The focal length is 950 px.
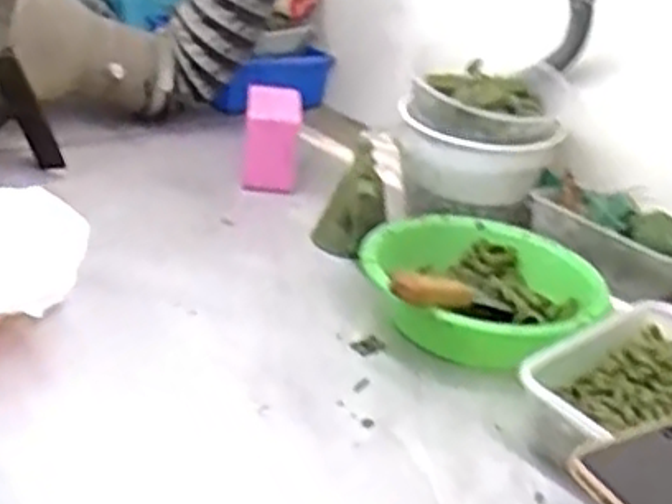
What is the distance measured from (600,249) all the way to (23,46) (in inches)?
25.66

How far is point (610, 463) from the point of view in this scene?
0.587 metres

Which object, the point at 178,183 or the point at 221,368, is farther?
the point at 178,183

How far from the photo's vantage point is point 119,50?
1.092 metres

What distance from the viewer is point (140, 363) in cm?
70.6

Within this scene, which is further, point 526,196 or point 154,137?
point 154,137

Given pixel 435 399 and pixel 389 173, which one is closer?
pixel 435 399

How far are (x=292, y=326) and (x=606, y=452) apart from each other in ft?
0.981

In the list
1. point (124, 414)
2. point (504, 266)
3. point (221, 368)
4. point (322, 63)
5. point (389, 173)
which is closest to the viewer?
point (124, 414)

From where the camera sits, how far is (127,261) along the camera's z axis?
0.860 m

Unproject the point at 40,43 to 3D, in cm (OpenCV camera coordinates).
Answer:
(-32.9, -23.2, 104.8)

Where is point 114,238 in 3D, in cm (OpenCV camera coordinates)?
(-21.3, -1.3, 90.6)

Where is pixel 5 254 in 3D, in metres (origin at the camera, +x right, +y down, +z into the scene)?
(-0.234, 0.002, 0.666)

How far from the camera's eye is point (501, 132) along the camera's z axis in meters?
0.917

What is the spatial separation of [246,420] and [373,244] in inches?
8.62

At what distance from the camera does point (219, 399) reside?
0.685 m

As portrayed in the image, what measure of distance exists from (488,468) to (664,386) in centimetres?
15.8

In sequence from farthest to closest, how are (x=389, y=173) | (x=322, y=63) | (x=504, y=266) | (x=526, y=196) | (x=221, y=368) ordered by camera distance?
(x=322, y=63) > (x=389, y=173) > (x=526, y=196) > (x=504, y=266) > (x=221, y=368)

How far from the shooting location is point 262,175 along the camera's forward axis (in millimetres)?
1040

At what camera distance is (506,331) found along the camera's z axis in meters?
0.740

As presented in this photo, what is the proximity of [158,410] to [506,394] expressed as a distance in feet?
0.872

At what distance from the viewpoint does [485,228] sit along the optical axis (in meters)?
0.886

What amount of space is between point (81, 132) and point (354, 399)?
573mm
